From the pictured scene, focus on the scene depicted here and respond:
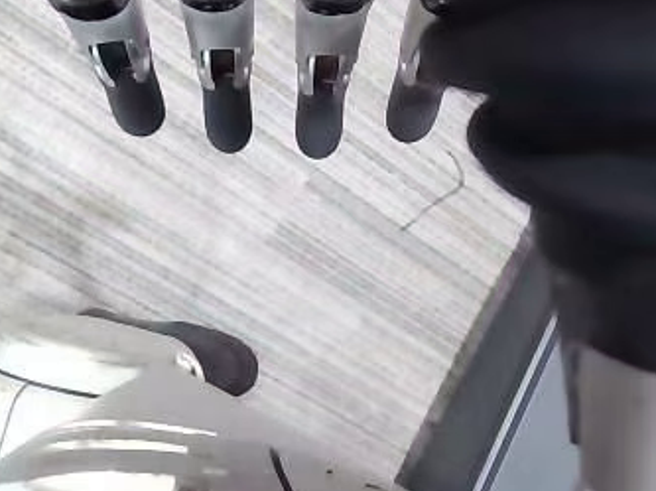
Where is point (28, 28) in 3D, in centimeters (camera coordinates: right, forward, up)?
(-26.1, 52.5, 18.8)

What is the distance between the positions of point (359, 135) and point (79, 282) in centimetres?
31.6

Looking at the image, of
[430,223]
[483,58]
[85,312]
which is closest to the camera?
[483,58]

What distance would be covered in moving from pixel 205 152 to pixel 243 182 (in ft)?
0.148

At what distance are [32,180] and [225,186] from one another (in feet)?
0.564

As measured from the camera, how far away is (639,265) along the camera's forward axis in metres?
0.066

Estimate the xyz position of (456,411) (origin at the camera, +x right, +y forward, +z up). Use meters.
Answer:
(0.135, 0.628, -0.175)

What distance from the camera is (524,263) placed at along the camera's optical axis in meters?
0.688

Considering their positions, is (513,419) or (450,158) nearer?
(513,419)

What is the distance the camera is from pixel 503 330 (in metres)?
0.637

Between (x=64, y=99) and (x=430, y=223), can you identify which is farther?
(x=430, y=223)

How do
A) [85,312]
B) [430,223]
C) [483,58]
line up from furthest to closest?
[430,223] > [85,312] > [483,58]

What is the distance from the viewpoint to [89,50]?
0.145 m

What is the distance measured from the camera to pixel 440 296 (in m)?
0.664

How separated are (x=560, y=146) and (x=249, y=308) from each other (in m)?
0.533

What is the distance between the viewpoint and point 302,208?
0.610 metres

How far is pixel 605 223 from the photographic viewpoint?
65mm

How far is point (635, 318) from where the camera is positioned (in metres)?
0.070

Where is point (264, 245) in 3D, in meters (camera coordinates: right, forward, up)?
(-0.062, 0.593, -0.001)

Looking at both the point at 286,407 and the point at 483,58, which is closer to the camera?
the point at 483,58

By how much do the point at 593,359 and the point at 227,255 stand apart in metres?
0.518

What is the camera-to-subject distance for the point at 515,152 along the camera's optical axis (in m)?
0.070

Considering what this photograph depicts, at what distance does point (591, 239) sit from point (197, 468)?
7.8cm
